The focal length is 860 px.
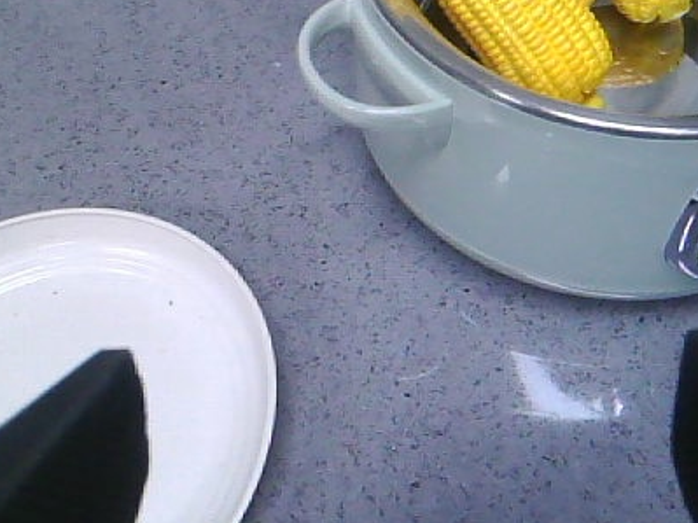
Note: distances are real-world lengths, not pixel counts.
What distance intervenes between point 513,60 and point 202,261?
16.6 centimetres

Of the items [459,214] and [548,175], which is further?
[459,214]

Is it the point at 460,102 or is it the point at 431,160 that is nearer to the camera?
the point at 460,102

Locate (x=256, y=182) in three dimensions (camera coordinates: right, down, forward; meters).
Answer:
(-0.048, -0.041, 0.453)

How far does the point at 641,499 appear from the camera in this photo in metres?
0.357

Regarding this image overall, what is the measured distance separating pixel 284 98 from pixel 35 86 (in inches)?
5.57

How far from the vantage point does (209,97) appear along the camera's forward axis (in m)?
0.486

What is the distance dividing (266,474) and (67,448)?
0.284 metres

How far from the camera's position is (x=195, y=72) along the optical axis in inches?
19.55

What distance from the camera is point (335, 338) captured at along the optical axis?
1.327ft

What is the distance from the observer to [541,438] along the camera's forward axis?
37.3 centimetres

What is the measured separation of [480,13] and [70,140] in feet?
0.794

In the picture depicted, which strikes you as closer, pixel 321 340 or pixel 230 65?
pixel 321 340

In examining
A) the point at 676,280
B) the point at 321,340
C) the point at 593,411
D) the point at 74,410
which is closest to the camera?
the point at 74,410

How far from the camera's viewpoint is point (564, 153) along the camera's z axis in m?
0.301

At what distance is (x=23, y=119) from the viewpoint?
0.486 metres

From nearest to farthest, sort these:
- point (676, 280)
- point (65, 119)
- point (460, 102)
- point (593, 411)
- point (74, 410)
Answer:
1. point (74, 410)
2. point (460, 102)
3. point (676, 280)
4. point (593, 411)
5. point (65, 119)

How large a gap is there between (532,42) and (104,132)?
0.801 feet

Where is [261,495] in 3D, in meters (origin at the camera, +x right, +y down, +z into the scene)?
(-0.035, 0.095, 0.371)

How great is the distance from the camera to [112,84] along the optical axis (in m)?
0.496

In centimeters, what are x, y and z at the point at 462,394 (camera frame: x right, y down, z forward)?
(5.0, 5.8, 38.6)

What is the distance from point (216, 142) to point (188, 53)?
71 millimetres

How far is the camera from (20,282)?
41.7 centimetres
